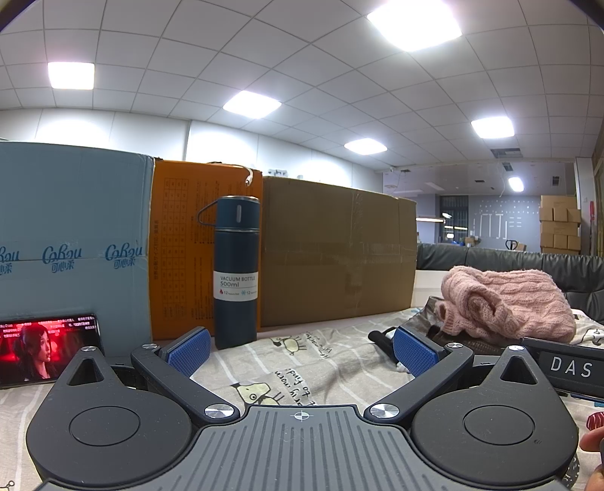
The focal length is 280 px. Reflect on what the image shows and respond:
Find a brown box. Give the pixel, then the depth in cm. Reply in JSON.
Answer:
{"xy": [336, 253], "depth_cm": 56.0}

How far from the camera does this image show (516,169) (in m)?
3.971

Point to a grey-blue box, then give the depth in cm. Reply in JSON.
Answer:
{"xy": [72, 242], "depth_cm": 24.8}

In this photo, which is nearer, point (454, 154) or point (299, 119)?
point (299, 119)

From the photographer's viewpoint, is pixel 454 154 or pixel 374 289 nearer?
pixel 374 289

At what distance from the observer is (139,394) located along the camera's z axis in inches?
2.56

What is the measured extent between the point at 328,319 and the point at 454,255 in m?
1.542

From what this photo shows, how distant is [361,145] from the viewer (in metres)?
4.567

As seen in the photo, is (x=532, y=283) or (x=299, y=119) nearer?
(x=532, y=283)

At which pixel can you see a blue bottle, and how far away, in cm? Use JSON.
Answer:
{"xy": [236, 272], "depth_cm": 37.2}

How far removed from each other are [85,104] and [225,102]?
200.0 cm

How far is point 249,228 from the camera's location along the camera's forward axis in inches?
14.76

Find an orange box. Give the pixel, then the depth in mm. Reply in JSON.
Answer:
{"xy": [181, 246], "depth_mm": 399}

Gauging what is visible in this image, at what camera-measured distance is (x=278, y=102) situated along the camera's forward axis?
316.0 centimetres

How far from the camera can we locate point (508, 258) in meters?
1.404

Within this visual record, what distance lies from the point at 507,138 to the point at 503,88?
1.455 metres

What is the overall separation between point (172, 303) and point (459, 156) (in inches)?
208.29

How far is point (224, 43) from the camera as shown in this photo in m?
1.898

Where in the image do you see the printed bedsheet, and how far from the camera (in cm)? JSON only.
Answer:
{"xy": [325, 363], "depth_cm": 29.4}

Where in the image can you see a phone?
[47, 349]

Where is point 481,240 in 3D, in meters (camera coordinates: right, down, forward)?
(4.029, -0.445, 5.444)

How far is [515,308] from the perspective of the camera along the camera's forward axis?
0.268 m

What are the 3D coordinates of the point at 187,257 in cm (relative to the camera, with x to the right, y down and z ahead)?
(-17.6, -0.4, 40.4)
